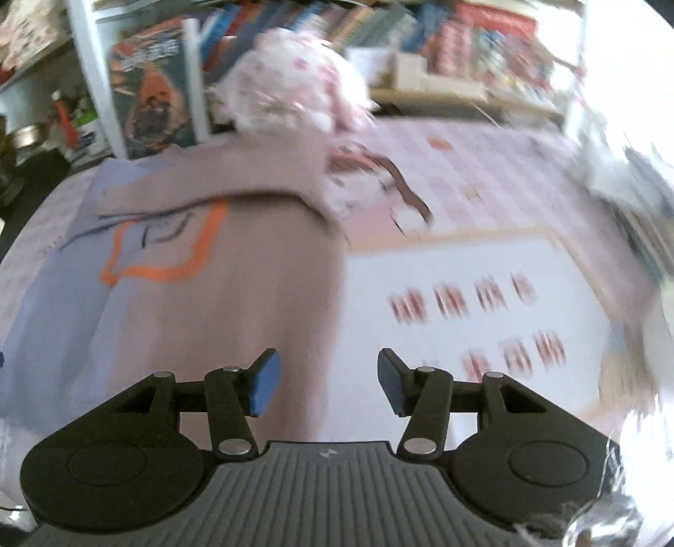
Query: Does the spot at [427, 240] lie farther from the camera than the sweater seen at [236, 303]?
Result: yes
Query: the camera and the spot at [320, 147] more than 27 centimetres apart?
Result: yes
